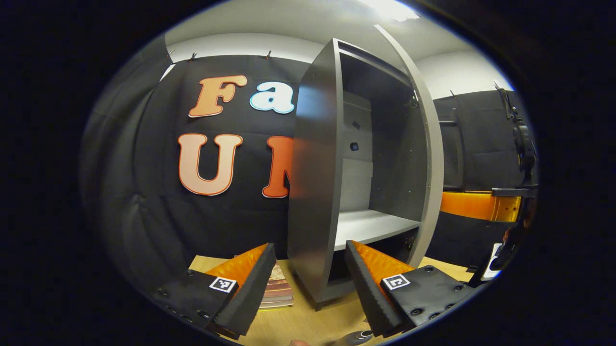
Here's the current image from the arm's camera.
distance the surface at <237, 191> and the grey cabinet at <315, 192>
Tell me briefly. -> 0.414 meters or so.
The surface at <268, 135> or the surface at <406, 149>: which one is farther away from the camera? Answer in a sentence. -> The surface at <268, 135> is further.
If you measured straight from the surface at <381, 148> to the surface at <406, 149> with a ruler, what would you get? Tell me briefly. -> Roughly 0.133 meters.
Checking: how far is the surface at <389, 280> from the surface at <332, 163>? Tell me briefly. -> Best guess: 0.228 meters.
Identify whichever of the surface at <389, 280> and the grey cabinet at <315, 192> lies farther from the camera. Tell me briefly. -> Probably the grey cabinet at <315, 192>.
